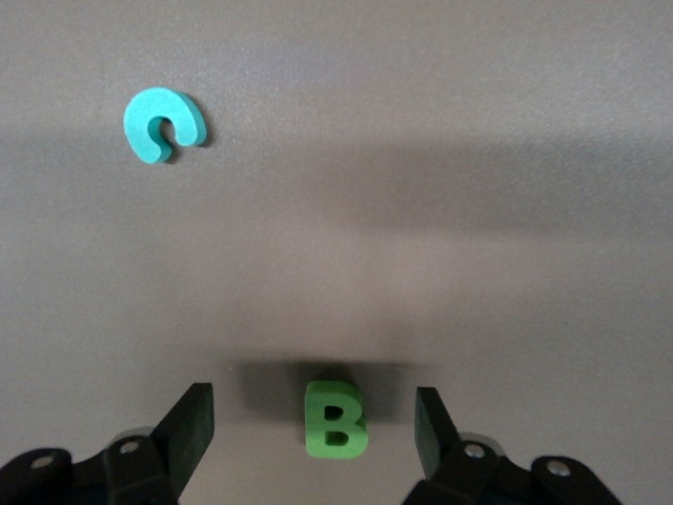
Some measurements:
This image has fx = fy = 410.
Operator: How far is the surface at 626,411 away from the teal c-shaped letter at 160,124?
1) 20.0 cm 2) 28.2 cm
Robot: 1
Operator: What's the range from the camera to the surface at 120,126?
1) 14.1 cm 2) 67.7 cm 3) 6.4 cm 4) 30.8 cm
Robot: 1
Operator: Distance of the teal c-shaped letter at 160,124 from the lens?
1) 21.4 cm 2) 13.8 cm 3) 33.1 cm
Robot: 2
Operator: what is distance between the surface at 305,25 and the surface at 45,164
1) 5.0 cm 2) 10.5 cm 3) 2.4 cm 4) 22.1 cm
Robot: 2
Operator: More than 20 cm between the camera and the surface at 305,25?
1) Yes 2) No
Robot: 2
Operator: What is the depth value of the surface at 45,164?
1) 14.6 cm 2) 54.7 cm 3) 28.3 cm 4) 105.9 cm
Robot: 1
